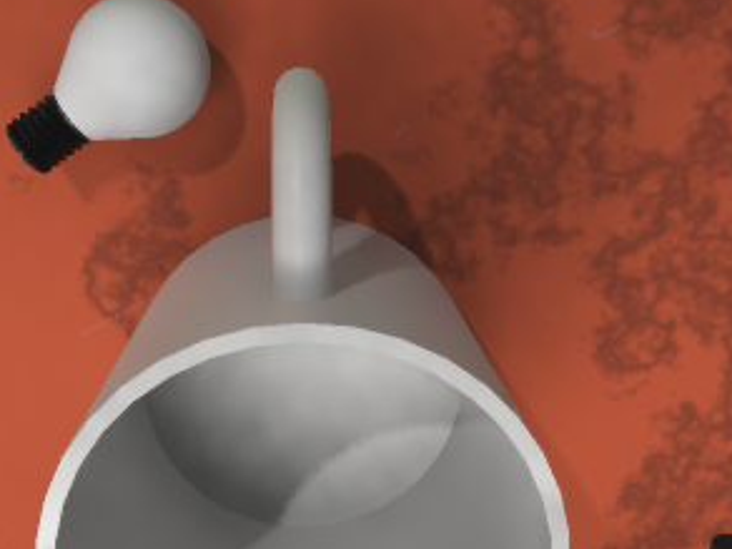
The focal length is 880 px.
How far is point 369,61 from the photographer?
21.0cm

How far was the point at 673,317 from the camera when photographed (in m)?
0.23

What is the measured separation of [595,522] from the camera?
24.6 cm

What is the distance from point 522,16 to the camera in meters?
0.21

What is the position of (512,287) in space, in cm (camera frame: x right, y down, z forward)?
(3.7, 0.3, 22.7)

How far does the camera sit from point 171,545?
0.20 meters

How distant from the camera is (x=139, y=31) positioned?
0.580 feet

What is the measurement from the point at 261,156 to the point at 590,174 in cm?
8.1

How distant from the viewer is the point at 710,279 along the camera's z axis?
0.755 feet

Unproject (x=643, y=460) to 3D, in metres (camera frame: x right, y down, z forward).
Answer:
(0.075, 0.051, 0.242)

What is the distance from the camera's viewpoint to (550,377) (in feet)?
0.77
